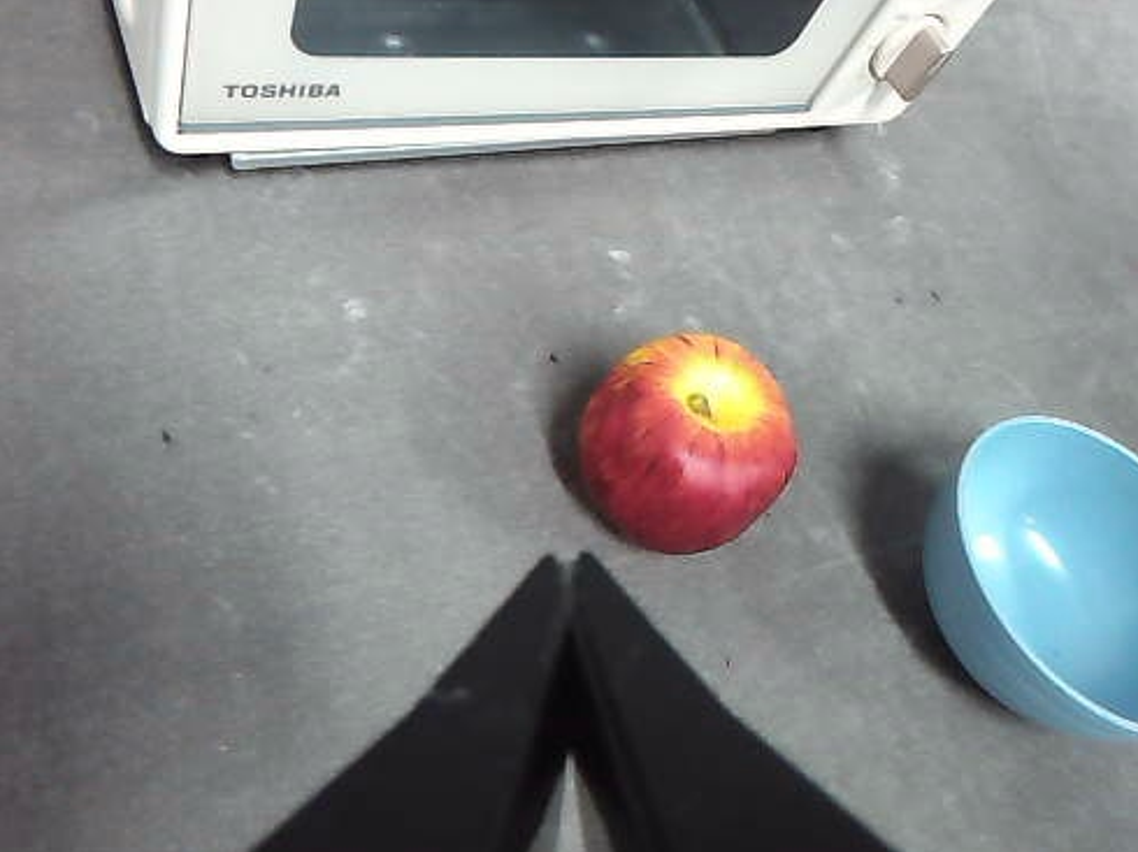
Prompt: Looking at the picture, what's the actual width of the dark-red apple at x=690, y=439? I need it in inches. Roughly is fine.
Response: 3 in, roughly.

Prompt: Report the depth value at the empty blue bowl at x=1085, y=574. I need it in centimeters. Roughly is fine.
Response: Roughly 43 cm from the viewpoint.

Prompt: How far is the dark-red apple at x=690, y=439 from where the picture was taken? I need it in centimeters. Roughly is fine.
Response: About 34 cm from the camera.

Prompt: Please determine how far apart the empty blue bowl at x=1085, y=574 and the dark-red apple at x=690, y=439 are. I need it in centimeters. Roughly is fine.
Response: About 20 cm.

